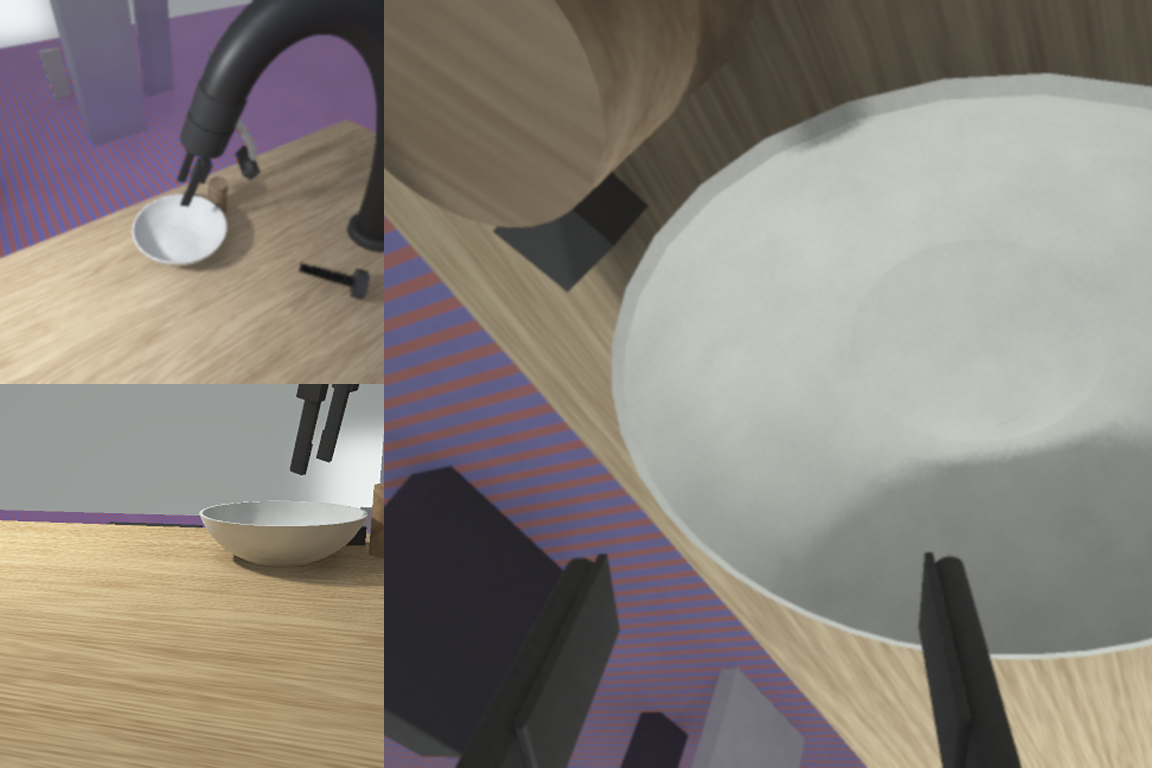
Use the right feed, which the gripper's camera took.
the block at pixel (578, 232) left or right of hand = Left
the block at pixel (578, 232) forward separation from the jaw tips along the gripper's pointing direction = 2.9 in
